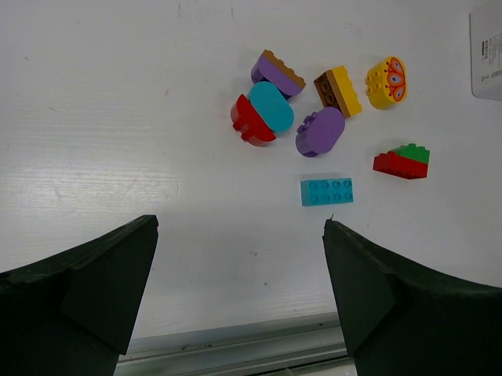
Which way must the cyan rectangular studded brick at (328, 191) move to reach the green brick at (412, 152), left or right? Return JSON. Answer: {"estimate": "right"}
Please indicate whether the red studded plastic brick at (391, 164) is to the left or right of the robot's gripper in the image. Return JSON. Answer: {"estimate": "right"}
